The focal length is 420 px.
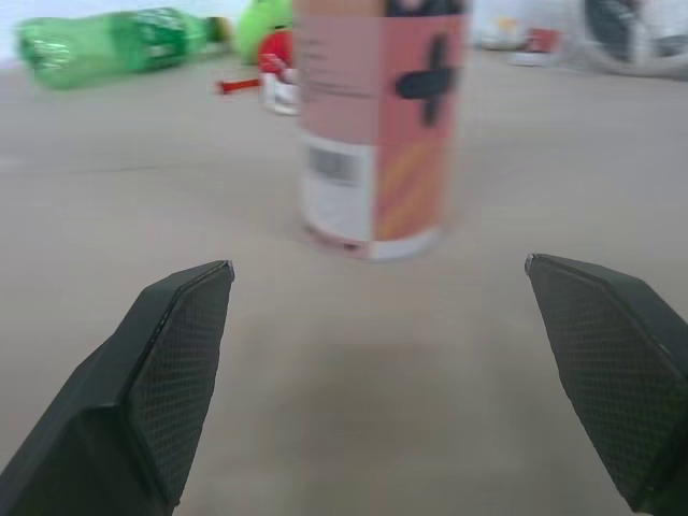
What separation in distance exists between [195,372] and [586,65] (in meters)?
0.624

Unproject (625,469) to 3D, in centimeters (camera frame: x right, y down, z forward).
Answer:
(4.6, 3.5, 6.7)

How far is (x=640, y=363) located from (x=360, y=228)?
0.441 ft

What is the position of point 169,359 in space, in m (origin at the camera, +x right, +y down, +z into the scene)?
(-0.028, 0.017, 0.067)

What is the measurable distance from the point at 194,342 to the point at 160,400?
0.047 ft

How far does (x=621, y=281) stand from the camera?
7.4 cm

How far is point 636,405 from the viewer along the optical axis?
0.064m

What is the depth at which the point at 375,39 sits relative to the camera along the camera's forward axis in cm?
14.8

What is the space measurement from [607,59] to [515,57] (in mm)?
141

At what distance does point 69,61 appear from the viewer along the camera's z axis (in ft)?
1.544

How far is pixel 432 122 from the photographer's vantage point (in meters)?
0.170

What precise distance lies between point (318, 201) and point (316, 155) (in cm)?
2.1

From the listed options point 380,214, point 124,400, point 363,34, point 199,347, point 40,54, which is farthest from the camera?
point 40,54

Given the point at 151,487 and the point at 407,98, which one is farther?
the point at 407,98

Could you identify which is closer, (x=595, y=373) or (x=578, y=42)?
(x=595, y=373)

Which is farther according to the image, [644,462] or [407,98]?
[407,98]

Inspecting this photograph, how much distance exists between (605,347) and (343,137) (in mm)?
124

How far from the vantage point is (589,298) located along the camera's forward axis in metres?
0.077

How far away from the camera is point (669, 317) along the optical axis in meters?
0.065

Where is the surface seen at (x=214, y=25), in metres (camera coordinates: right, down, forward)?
(-0.198, -0.346, 0.631)

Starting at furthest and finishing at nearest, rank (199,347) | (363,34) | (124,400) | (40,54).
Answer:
(40,54) → (363,34) → (199,347) → (124,400)

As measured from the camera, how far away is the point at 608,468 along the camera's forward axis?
0.072 metres

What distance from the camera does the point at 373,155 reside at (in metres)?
0.170
